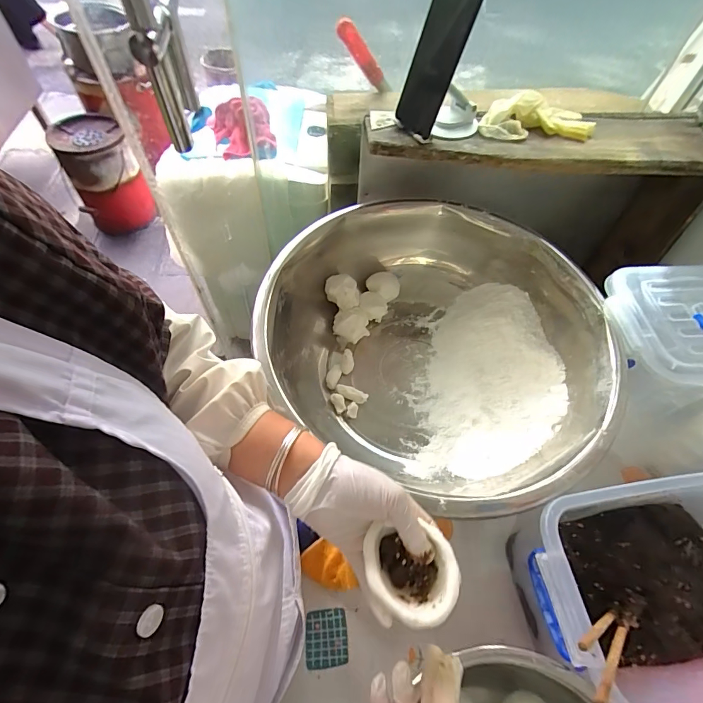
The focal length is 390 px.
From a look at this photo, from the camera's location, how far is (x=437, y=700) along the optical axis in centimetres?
28.2

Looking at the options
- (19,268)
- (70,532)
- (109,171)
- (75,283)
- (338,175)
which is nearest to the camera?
(70,532)

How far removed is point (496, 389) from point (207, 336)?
0.460 metres

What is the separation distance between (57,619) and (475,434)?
536mm

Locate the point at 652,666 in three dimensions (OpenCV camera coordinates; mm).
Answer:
(332, 348, 436)

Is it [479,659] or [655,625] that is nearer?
[479,659]

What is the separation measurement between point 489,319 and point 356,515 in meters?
0.477

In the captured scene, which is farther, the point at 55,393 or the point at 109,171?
the point at 109,171

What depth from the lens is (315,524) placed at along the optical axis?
31.3cm

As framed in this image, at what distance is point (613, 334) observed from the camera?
531mm

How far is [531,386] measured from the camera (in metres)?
0.616

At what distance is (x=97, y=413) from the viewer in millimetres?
184

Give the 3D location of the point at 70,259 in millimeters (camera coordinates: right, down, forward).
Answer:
(-139, -46, 196)

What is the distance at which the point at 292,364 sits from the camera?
60.1cm

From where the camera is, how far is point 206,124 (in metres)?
0.977

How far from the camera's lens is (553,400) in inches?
23.16

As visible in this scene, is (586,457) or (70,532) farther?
(586,457)

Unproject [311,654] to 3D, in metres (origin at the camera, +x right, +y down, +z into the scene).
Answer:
(-0.047, 0.352, 0.460)

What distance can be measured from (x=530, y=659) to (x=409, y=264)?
0.541 m

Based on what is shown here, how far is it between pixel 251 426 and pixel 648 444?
56.3 centimetres

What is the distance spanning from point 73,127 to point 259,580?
1958mm

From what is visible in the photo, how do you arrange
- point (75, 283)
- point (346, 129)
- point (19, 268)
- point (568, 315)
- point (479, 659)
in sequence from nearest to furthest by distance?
point (19, 268) < point (75, 283) < point (479, 659) < point (568, 315) < point (346, 129)

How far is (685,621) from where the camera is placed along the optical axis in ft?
1.449
